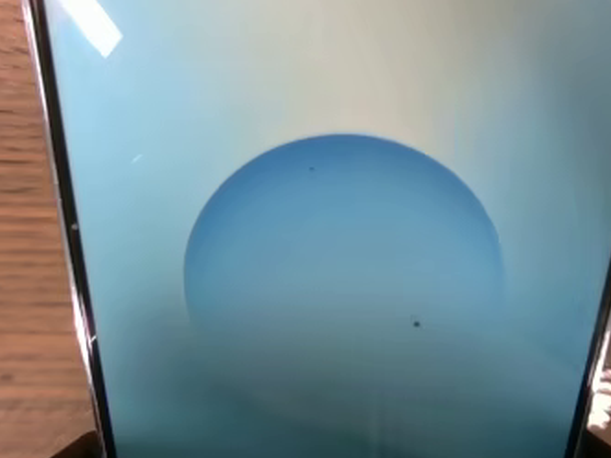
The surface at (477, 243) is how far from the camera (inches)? ~2.9 inches
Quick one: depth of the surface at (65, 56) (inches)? ~2.8 inches
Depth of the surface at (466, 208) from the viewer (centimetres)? ~7.3 centimetres
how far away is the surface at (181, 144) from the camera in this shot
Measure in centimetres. ~7.2 centimetres
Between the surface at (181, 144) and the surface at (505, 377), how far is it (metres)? ~0.053 metres
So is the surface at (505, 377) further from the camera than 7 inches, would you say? no
